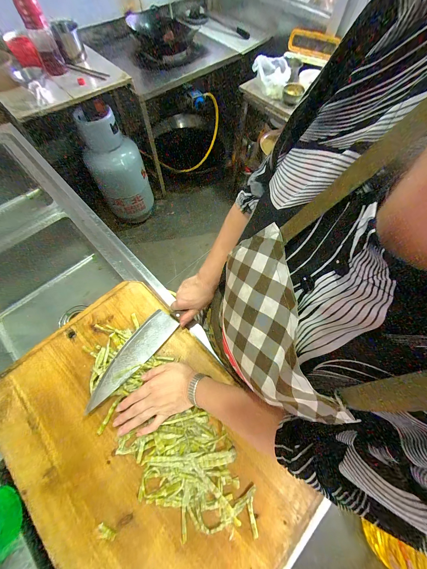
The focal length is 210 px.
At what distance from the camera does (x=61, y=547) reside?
1.115 ft

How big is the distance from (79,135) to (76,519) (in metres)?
1.58

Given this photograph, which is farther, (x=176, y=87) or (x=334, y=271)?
(x=176, y=87)

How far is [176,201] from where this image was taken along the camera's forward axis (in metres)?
1.84

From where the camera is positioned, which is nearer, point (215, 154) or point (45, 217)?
point (45, 217)

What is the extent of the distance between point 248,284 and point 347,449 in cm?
17.3

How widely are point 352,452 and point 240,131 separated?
1.76 meters

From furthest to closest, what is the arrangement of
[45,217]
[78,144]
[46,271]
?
[78,144] → [46,271] → [45,217]

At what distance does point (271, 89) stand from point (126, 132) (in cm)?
91.1

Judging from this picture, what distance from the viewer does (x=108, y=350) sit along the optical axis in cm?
46.3

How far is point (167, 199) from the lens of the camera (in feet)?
5.88

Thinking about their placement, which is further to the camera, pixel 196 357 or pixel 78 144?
pixel 78 144

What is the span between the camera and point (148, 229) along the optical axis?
1743mm

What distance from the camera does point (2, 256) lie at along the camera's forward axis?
68.0 cm

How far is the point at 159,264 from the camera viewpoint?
5.774ft

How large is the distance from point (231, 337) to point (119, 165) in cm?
145.9

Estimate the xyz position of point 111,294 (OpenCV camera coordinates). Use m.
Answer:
(-0.253, 0.026, 0.527)

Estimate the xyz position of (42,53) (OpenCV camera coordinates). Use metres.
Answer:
(-1.062, -1.437, 1.315)

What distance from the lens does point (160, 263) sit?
5.773 ft

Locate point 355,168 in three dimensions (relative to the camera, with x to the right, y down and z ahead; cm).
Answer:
(10.8, -8.9, 16.1)

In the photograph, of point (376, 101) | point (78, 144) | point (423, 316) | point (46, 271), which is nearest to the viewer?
point (423, 316)

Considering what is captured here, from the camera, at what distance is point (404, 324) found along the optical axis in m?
0.14

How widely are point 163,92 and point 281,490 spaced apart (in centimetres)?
204.3
